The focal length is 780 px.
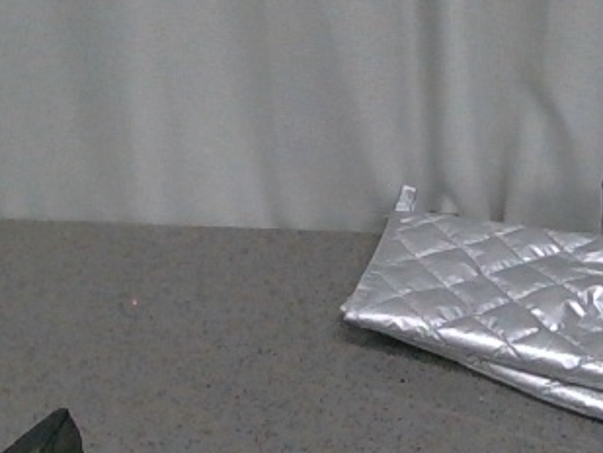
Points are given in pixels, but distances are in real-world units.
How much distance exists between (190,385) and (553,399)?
228 mm

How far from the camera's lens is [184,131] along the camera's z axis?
62.8 centimetres

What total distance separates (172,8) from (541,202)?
1.058ft

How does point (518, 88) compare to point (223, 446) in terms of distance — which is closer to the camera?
point (223, 446)

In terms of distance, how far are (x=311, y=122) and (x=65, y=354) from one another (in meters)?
0.25

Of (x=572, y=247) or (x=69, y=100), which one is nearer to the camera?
(x=572, y=247)

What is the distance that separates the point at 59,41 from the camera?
60.0 centimetres

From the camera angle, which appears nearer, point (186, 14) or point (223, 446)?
point (223, 446)

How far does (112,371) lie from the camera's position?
0.50 meters

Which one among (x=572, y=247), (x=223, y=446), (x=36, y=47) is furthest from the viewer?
(x=36, y=47)

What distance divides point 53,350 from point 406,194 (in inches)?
11.48

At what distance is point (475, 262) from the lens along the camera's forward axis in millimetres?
549

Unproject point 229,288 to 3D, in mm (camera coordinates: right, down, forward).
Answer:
(-54, 47, 585)

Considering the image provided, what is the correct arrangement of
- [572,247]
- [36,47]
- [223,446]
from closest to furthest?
1. [223,446]
2. [572,247]
3. [36,47]

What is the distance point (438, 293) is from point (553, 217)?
0.17 metres

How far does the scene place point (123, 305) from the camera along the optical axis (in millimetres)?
564

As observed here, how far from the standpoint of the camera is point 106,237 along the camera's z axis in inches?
25.39

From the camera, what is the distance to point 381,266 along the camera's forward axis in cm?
54.1

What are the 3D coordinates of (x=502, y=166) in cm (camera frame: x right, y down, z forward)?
(16.3, -4.8, 63.0)

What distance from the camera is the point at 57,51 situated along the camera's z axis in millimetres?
604

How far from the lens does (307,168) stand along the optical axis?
0.64 m

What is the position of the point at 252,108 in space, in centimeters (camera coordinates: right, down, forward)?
(-3.7, -9.0, 61.4)

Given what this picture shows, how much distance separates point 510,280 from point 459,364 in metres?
0.07
